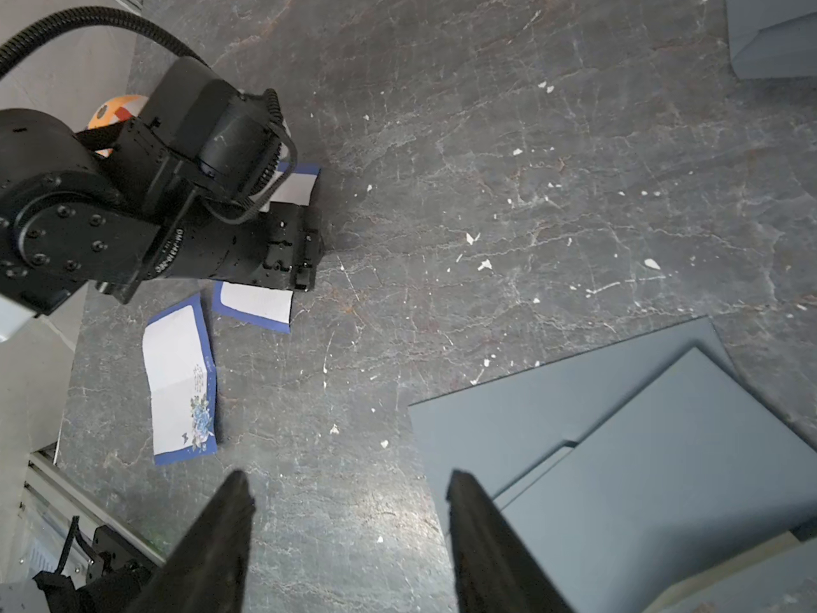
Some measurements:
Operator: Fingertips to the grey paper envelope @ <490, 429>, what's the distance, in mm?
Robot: Looks like 267mm.
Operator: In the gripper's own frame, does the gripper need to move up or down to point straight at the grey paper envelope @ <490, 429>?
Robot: The gripper should go down.
